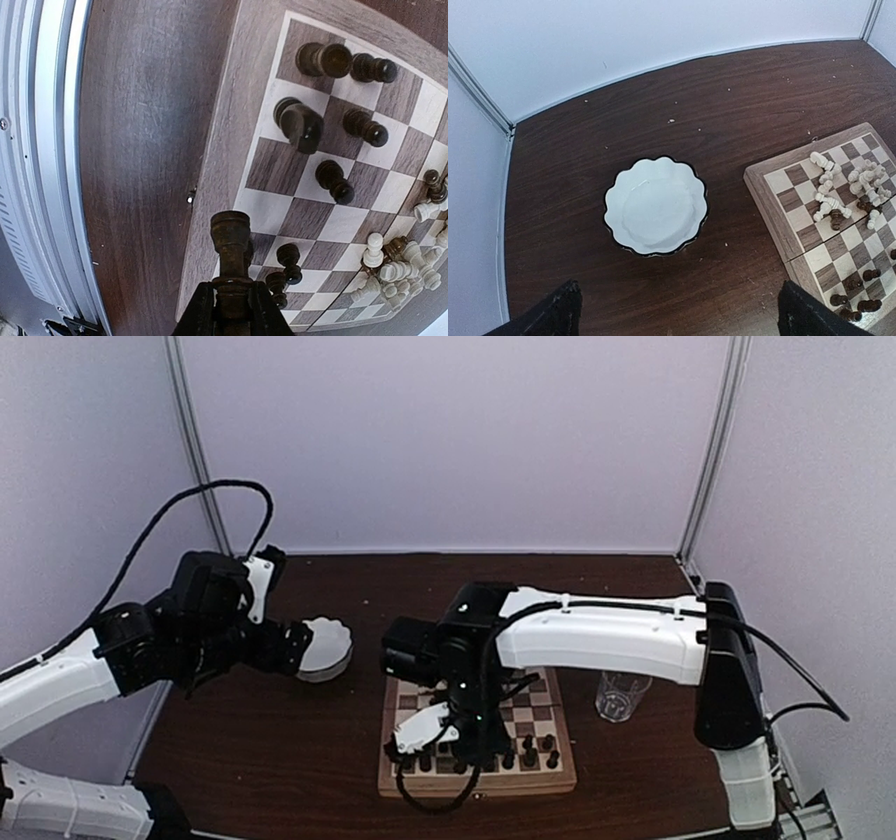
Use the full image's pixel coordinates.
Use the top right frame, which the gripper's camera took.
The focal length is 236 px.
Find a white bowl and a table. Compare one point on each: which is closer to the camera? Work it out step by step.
White bowl: pixel (655, 205), depth ≈ 33.1 cm
Table: pixel (742, 105), depth ≈ 42.5 cm
Compare the depths: 33.1 < 42.5
Answer: white bowl
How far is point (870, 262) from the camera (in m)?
0.23
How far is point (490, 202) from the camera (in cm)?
37.6
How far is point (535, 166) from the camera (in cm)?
41.1
